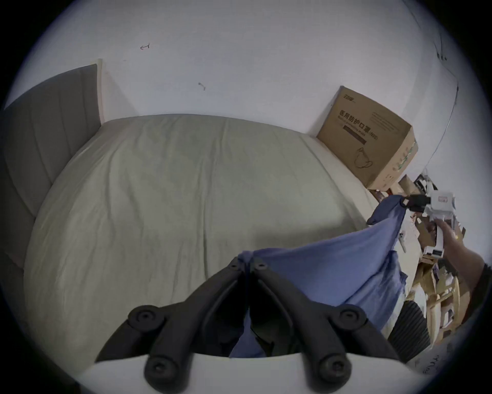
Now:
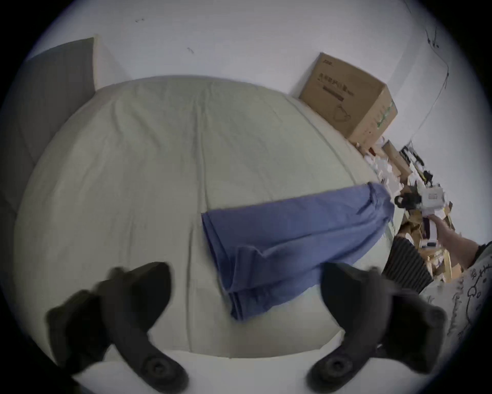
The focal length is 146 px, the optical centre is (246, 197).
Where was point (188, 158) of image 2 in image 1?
[190, 283]
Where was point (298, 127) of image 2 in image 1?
[320, 194]
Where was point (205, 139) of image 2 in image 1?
[209, 249]
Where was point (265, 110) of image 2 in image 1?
[284, 174]
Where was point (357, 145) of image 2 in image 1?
[377, 191]
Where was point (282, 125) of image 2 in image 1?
[302, 197]
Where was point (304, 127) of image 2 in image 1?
[326, 192]
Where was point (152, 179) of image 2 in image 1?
hidden
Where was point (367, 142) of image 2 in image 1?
[386, 185]
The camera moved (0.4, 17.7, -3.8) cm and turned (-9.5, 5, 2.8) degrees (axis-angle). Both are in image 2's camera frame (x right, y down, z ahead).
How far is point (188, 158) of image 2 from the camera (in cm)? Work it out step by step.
Same point in image 1: (190, 283)
Lens distortion: too large to triangulate
Depth ~ 24.4 cm
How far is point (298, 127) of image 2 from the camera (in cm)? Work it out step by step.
Same point in image 1: (320, 194)
Lens distortion: too large to triangulate
Depth ~ 50.6 cm
